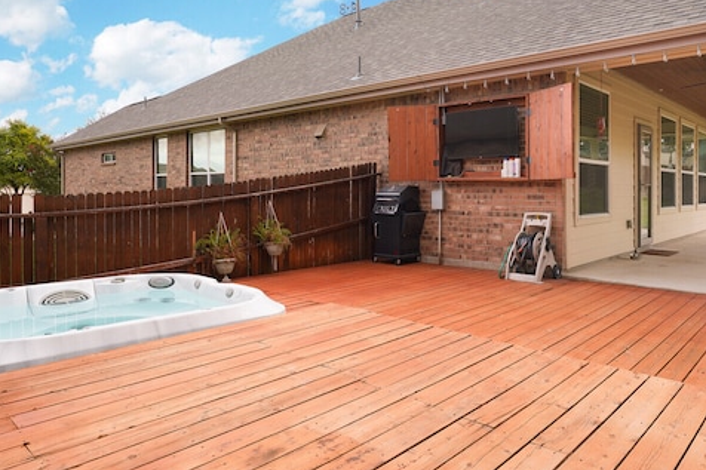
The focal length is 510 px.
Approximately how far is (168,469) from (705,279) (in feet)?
19.8

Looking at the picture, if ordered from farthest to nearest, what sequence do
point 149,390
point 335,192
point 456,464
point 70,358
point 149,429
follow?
point 335,192
point 70,358
point 149,390
point 149,429
point 456,464

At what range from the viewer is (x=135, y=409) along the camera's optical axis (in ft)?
8.42

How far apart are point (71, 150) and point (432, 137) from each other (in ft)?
48.5

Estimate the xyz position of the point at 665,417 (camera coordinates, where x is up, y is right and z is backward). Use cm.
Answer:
(-84, 144, -228)

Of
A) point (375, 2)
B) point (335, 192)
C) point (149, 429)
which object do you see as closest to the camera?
point (149, 429)

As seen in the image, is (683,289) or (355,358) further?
(683,289)

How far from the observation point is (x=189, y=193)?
20.6 ft

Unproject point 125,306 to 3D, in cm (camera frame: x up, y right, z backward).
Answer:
(-67, -216, -517)

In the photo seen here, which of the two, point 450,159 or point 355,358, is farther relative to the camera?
point 450,159

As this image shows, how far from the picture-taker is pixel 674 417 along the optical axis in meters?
2.28

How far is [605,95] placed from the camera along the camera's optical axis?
688cm

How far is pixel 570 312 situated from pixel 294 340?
95.1 inches

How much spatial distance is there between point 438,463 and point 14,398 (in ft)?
7.09

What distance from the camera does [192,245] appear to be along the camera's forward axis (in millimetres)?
6305

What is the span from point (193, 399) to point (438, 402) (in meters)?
1.21

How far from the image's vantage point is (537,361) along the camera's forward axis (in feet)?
10.2

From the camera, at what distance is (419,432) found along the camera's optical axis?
2228mm

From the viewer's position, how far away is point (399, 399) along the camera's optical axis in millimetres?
2579

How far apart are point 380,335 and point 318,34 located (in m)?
11.3

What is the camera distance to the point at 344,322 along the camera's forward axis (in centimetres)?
412

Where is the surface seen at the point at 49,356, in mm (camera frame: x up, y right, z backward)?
(-721, -1807, -3308)

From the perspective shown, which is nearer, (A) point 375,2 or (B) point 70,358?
(B) point 70,358
